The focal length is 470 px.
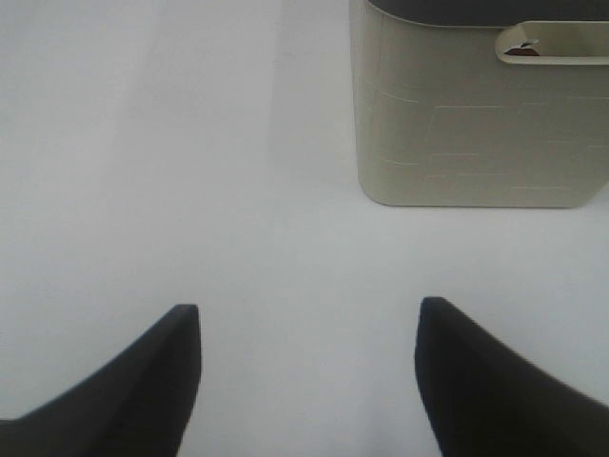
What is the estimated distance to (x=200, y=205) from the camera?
44.3cm

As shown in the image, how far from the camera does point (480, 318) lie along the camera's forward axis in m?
0.376

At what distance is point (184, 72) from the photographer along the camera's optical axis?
22.05 inches

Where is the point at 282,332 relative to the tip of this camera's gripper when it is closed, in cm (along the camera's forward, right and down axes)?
(24.8, -1.8, 6.2)

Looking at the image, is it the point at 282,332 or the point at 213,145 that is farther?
the point at 213,145

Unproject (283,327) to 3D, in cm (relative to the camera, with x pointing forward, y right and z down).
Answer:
(37.1, -1.7, 9.0)

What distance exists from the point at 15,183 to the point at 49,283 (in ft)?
0.411

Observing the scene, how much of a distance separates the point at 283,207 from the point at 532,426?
38.0 centimetres

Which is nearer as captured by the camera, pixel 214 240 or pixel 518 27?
pixel 518 27

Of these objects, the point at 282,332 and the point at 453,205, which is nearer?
the point at 282,332

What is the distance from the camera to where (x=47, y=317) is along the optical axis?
375 millimetres

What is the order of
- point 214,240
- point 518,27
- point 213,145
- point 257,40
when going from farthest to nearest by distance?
point 257,40, point 213,145, point 214,240, point 518,27

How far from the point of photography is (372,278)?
0.398 m

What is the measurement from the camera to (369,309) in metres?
0.381

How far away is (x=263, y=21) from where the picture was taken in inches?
24.63

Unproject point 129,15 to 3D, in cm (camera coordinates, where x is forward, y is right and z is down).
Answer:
(63.0, -22.9, -25.8)

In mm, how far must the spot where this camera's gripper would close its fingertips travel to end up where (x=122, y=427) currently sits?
56

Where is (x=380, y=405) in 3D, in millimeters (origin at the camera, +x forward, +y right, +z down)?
(337, 53, 136)

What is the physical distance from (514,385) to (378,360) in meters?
0.290

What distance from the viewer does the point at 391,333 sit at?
36.9 centimetres

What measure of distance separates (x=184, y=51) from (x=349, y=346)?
0.414 m

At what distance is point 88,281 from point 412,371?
0.267 m

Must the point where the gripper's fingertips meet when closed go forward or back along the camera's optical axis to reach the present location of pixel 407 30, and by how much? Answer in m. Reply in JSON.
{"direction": "forward", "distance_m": 0.163}

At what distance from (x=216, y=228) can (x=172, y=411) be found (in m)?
0.336

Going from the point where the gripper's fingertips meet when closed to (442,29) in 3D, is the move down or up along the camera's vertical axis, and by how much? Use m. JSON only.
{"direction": "up", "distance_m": 0.137}

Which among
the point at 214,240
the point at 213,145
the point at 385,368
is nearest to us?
the point at 385,368

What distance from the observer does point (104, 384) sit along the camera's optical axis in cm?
8.1
